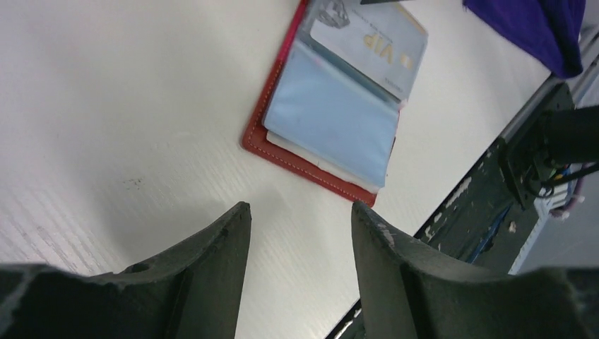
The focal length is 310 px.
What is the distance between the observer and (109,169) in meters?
0.14

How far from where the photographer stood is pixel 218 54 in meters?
0.17

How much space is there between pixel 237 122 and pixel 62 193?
0.282 ft

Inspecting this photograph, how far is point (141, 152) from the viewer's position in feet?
0.47

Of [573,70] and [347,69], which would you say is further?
[573,70]

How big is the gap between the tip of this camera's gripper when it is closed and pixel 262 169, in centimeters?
4.0

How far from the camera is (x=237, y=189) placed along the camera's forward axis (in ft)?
0.55

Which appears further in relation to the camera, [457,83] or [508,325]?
[457,83]

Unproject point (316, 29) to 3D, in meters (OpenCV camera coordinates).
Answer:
(0.007, -0.085, 0.182)

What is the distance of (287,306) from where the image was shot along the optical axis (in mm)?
181

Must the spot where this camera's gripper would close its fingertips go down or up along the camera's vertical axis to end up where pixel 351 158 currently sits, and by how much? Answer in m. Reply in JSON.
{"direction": "up", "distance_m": 0.026}

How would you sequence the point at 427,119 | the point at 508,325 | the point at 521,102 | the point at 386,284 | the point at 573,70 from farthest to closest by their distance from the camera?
the point at 573,70, the point at 521,102, the point at 427,119, the point at 386,284, the point at 508,325

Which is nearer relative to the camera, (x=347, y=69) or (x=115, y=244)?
(x=115, y=244)

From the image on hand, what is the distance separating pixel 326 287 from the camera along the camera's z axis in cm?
19.7

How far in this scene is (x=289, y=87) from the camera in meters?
0.18

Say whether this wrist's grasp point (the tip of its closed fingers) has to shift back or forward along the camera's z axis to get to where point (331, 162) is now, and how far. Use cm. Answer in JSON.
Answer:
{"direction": "forward", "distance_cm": 4.0}

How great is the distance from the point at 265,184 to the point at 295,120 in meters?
0.04

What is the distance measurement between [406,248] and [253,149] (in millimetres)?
107

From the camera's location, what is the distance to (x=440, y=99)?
268 mm

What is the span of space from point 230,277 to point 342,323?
12.6cm

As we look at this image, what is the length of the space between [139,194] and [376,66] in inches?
6.37

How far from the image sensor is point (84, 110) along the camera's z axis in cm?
13.4

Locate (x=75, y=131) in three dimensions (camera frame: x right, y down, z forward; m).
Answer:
(-0.100, -0.017, 0.132)

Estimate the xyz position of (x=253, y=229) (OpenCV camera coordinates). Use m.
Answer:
(-0.029, 0.033, 0.172)

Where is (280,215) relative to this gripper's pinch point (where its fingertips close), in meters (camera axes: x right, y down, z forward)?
(-0.012, 0.008, 0.032)

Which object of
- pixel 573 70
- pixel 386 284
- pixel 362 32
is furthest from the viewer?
pixel 573 70

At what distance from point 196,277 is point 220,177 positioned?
0.310 feet
